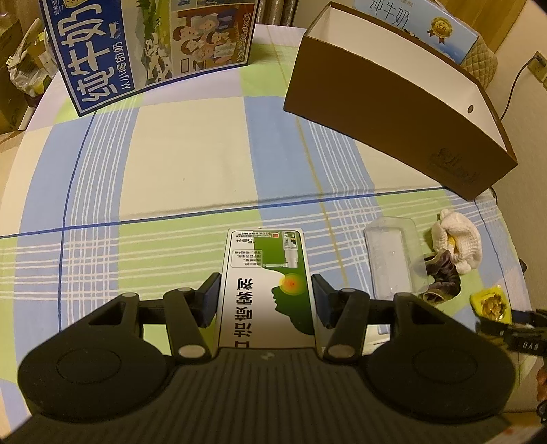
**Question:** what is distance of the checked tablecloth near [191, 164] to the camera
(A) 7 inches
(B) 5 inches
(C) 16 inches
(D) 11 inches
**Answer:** D

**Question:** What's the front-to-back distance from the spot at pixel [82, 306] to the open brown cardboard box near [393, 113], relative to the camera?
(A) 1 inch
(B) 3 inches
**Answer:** B

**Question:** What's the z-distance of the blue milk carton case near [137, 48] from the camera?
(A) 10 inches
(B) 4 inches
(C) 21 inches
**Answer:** A

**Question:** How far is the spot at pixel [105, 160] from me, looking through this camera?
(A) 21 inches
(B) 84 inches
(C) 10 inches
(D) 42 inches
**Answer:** C

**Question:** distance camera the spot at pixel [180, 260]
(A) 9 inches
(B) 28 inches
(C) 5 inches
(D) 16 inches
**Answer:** A

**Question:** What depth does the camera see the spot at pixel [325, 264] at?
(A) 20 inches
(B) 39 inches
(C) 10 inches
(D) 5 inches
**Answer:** C

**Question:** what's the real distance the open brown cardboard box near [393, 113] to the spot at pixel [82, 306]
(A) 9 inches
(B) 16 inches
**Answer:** B

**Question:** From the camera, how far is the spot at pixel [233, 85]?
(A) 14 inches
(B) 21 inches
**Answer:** A

